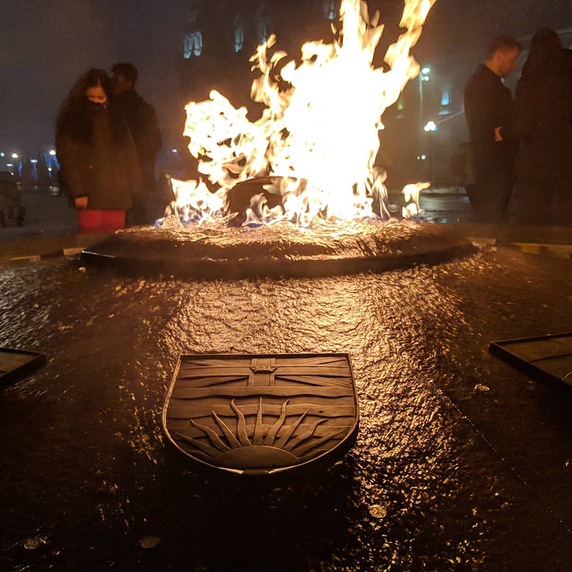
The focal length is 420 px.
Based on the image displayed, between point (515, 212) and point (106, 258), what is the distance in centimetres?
643

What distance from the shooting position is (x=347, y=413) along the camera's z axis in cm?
135

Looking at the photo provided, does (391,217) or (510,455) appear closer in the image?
(510,455)

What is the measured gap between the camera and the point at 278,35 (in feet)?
80.6

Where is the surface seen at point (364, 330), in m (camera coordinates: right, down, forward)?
(0.42, 0.24, 2.23)

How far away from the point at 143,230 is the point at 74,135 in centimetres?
175

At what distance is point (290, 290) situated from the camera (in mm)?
2719

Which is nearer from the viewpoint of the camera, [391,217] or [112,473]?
[112,473]

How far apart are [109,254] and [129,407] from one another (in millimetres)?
1991

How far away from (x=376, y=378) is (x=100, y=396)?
115cm

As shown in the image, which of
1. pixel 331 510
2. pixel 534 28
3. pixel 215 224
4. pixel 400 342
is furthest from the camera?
pixel 534 28

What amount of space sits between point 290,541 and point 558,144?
606 cm

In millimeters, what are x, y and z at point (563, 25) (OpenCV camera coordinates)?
(16831, -15804, 25344)

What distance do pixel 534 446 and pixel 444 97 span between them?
40065mm

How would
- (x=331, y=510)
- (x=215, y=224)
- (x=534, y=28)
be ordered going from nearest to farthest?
(x=331, y=510), (x=215, y=224), (x=534, y=28)

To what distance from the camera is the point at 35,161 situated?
73.0ft

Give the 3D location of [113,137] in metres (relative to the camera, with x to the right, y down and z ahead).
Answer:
(-2.06, -1.77, 5.01)

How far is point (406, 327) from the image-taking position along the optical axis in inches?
89.3

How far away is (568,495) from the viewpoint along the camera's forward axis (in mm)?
1162

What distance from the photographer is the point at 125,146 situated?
5.14 m

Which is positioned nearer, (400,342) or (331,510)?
(331,510)

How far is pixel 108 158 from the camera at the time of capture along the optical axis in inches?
195

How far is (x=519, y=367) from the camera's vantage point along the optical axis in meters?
1.74
